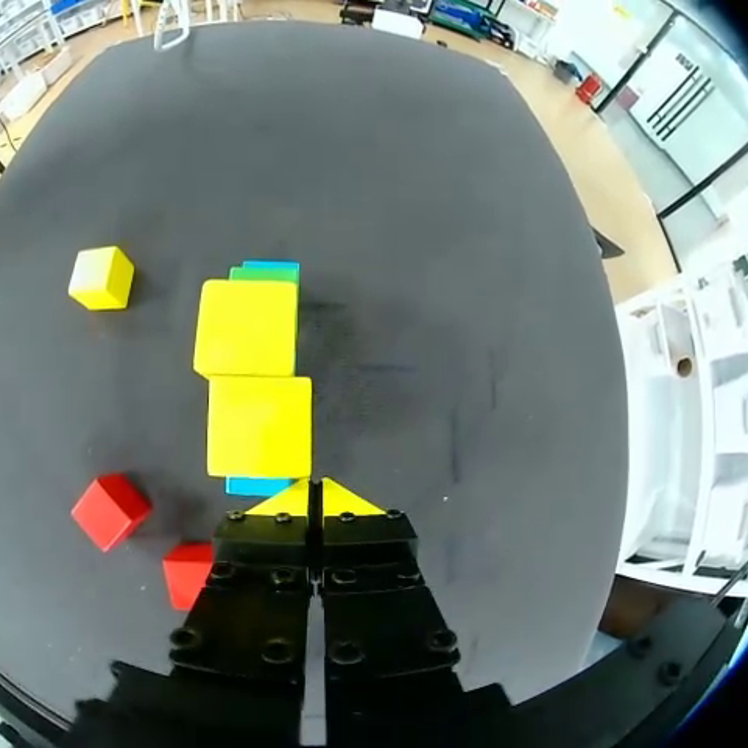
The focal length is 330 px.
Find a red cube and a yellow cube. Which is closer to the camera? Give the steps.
Red cube: at (111, 507), depth ≈ 12.7 cm
Yellow cube: at (257, 413), depth ≈ 9.2 cm
Compare the depths: 9.2 < 12.7
Closer: yellow cube
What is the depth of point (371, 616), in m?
0.06
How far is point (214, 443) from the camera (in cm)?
8.9
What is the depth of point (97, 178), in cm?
19.7
